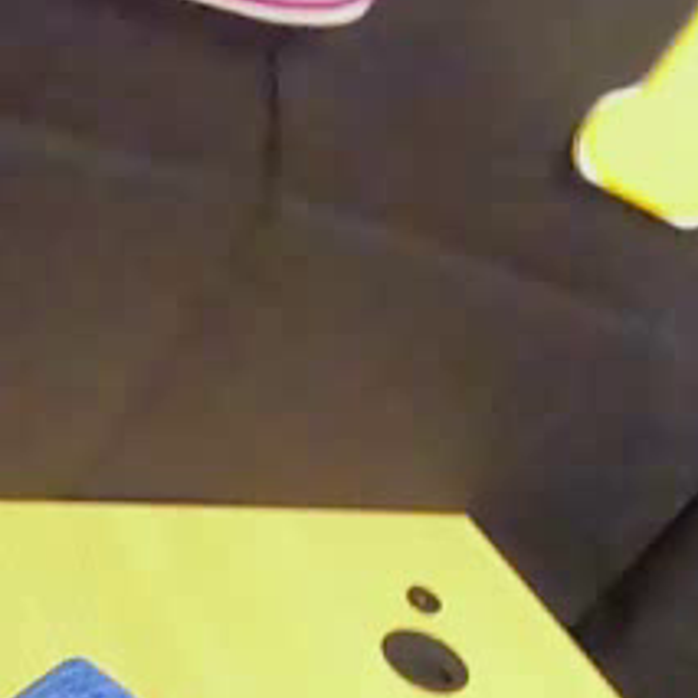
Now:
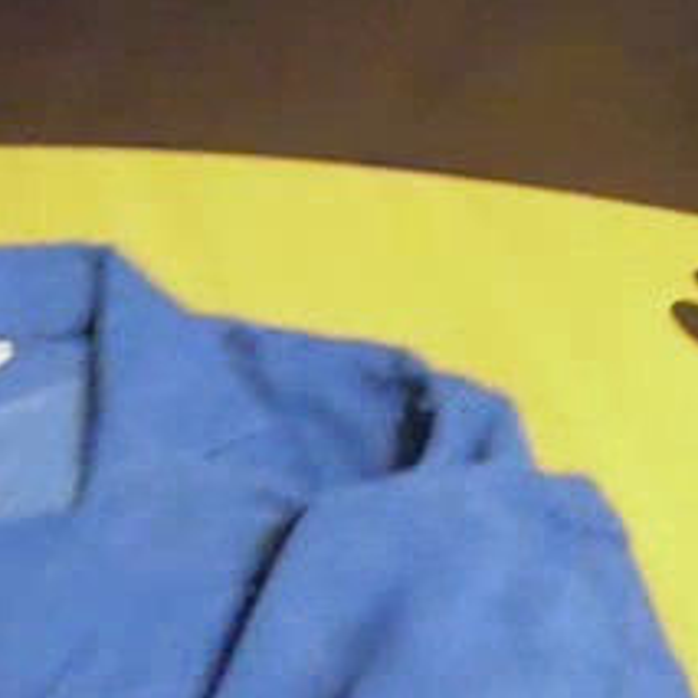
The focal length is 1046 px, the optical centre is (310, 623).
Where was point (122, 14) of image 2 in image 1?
out of view
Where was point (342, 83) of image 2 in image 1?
[30, 421]
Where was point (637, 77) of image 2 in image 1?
[345, 389]
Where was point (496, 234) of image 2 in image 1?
[194, 572]
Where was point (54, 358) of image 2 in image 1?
out of view
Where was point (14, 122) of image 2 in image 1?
out of view
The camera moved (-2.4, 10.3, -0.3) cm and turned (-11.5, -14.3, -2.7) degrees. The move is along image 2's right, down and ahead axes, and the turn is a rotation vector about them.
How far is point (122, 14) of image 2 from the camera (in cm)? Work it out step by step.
Same point in image 1: out of view, so can't triangulate
Depth by eye ≈ 40.3 cm
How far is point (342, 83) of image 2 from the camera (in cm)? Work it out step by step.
Same point in image 1: (30, 421)
Lens distortion: too large to triangulate
Depth by eye ≈ 47.1 cm
